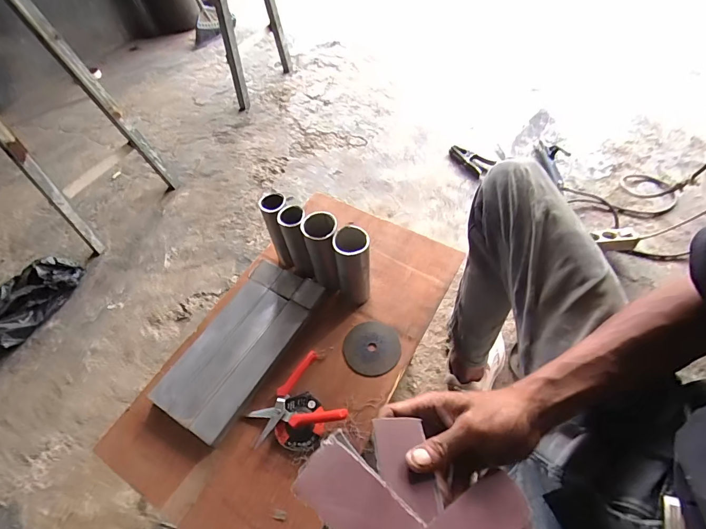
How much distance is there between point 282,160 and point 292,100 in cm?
44.2

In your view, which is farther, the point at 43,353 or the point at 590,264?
the point at 43,353

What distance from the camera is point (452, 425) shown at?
0.310 meters

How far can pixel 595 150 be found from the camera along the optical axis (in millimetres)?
1384

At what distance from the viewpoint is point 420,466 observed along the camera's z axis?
286 mm

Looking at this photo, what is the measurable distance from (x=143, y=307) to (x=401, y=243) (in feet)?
2.628

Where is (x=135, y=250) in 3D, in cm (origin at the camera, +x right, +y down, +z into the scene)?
(-73.5, -4.9, 123.1)

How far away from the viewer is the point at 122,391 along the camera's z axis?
94.2 cm

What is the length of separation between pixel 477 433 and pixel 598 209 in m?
1.199

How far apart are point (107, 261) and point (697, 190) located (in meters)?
1.988

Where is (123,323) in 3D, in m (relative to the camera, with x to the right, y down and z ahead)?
(-0.665, 0.172, 1.058)

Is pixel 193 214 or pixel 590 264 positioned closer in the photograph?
pixel 590 264

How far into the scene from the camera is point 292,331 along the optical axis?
689mm

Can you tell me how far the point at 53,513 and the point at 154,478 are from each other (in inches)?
18.71

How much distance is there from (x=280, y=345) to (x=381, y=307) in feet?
0.681

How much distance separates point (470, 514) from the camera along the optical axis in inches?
11.03

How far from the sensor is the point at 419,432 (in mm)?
317

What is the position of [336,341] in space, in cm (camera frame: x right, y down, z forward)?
(-3.1, 14.4, 68.0)

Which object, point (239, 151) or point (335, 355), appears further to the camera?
point (239, 151)

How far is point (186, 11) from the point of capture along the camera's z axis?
206.1cm

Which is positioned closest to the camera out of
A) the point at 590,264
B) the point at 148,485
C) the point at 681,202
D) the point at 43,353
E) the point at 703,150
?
the point at 590,264

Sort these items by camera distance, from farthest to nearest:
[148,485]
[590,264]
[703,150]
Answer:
[703,150], [148,485], [590,264]

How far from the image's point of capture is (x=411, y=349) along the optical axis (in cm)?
66.8
